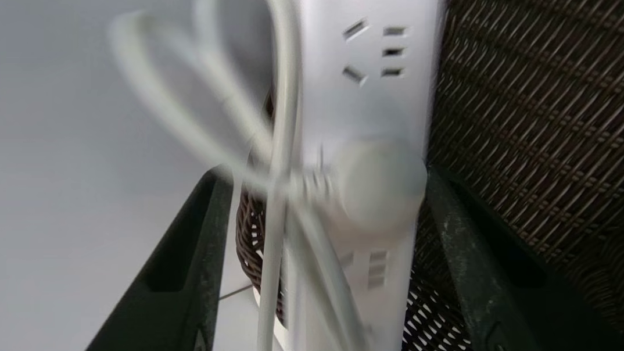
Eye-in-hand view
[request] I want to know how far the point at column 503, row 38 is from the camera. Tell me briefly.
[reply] The camera is 20.1 cm from the point at column 503, row 38.
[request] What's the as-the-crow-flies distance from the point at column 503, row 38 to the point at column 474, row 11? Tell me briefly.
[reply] That's roughly 2.3 cm.
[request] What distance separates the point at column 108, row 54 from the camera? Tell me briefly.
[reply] It's 27.0 cm away.
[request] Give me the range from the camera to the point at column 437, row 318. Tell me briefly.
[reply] Somewhere near 23.9 cm.
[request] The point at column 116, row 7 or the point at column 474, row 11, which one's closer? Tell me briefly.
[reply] The nearer one is the point at column 474, row 11.
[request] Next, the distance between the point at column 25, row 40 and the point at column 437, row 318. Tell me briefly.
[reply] Somewhere around 32.3 cm.
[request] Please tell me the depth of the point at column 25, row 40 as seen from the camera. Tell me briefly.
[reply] Its depth is about 24.2 cm.
